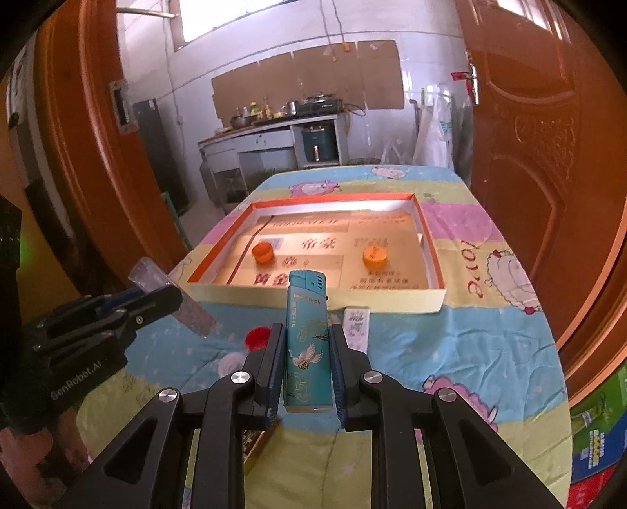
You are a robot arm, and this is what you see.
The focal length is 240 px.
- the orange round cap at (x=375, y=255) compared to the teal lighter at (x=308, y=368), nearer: the teal lighter
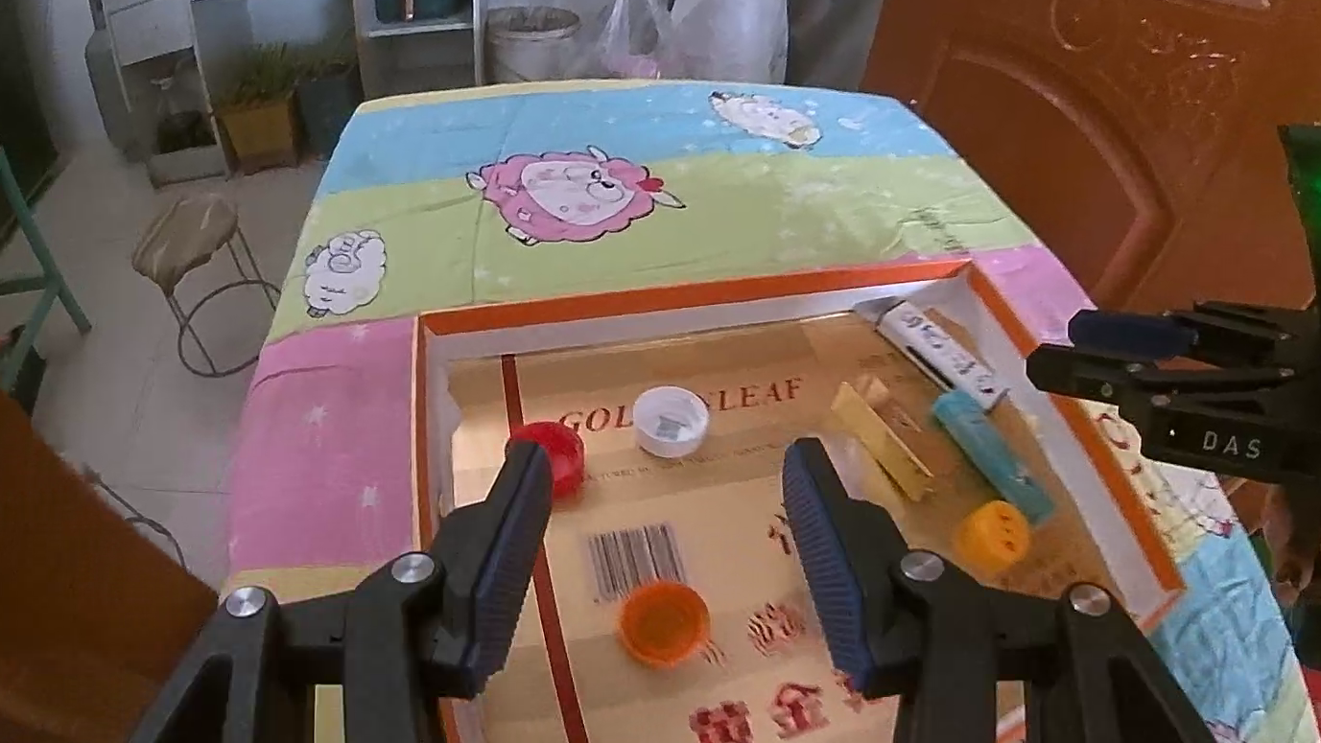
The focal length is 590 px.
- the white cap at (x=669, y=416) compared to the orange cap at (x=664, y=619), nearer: the orange cap
